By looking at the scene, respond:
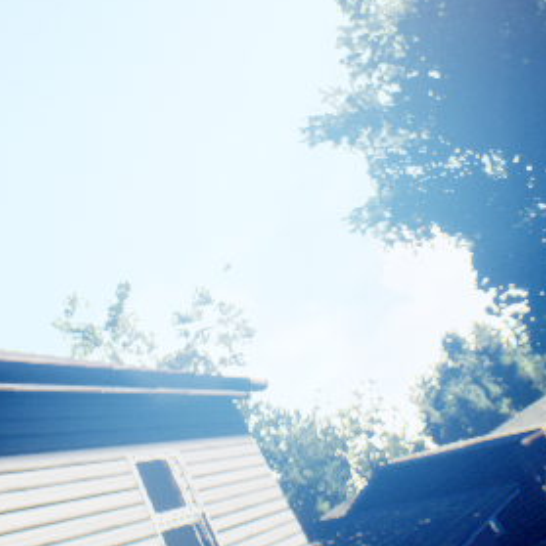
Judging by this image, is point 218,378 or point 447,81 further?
point 447,81

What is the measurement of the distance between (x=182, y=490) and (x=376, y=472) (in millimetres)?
23958

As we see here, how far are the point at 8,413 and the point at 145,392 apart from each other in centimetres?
211

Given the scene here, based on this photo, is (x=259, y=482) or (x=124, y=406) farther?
(x=259, y=482)

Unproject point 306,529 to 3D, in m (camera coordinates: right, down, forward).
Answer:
(0.82, 6.65, 17.84)

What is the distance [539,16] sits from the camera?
29.1 metres

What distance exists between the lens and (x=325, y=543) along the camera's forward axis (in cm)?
1385

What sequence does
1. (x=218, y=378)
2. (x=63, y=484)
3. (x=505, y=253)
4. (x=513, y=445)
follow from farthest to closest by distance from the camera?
(x=505, y=253), (x=513, y=445), (x=218, y=378), (x=63, y=484)

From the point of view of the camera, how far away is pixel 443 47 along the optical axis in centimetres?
3066

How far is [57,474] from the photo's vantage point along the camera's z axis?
6.14m

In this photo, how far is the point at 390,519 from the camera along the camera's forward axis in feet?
51.2

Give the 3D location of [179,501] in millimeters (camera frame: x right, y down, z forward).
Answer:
(-1466, 3402, 10069)

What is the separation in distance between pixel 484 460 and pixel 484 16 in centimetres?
2065

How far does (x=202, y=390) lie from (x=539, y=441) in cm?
3662

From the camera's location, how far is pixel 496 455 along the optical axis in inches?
1133

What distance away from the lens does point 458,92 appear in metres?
28.1

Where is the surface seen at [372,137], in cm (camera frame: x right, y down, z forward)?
(593, -831, 3715)

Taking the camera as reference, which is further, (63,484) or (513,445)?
(513,445)

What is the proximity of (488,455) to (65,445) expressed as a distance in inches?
1017

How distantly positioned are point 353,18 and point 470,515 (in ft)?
88.0

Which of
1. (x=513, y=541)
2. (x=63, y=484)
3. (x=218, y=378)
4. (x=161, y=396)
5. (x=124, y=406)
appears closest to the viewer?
(x=63, y=484)

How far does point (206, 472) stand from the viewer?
27.1 ft

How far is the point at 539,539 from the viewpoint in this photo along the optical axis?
90.8 feet
